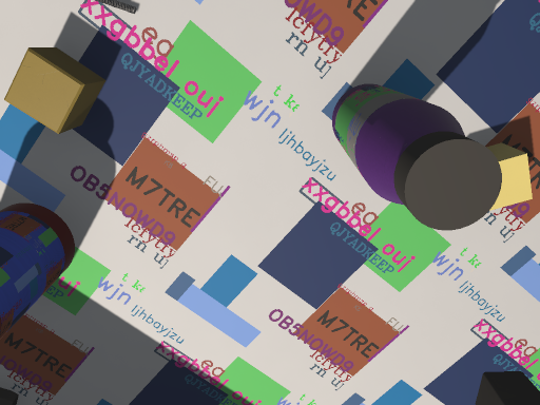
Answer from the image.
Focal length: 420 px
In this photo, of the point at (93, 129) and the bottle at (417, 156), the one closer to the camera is the bottle at (417, 156).
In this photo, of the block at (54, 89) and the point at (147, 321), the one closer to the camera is the block at (54, 89).
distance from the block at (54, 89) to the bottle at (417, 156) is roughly 7.4 inches
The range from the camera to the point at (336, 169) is 10.6 inches.
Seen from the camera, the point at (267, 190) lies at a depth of 10.8 inches.
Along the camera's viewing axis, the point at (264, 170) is 10.6 inches out.
